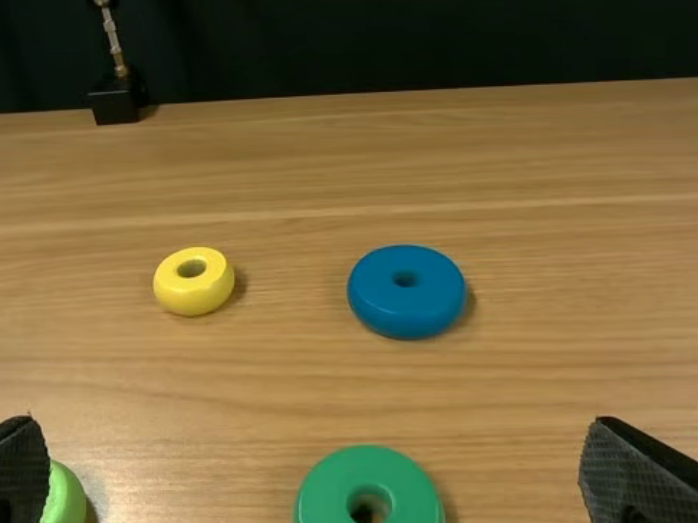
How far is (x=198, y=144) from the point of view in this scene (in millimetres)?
514

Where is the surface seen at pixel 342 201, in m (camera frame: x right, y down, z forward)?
(-0.005, -0.046, 0.427)

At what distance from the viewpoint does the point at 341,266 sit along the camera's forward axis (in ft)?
1.197

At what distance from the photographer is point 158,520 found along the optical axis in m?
0.232

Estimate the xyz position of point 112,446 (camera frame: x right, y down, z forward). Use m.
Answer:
(-0.113, 0.088, 0.261)

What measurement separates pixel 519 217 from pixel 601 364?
0.136 meters

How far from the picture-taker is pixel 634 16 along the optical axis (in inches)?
25.09

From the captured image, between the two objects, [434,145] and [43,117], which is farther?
[43,117]

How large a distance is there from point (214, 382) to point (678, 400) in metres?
0.228

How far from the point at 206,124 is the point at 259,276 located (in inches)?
10.09

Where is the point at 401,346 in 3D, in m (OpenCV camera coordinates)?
(0.028, 0.046, 0.309)

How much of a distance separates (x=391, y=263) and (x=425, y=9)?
0.430 metres

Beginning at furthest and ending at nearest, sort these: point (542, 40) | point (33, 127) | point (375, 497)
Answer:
point (542, 40), point (33, 127), point (375, 497)

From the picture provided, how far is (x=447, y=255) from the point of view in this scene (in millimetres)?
372

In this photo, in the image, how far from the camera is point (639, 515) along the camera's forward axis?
0.082 m

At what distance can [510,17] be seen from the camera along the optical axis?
64.3 cm

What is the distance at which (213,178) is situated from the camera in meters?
0.462

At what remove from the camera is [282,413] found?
27.5 centimetres

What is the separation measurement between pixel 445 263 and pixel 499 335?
1.98 inches

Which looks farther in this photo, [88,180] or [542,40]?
[542,40]

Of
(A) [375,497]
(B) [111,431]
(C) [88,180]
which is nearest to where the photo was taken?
(A) [375,497]

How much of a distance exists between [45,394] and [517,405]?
242 mm

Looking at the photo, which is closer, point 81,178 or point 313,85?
point 81,178
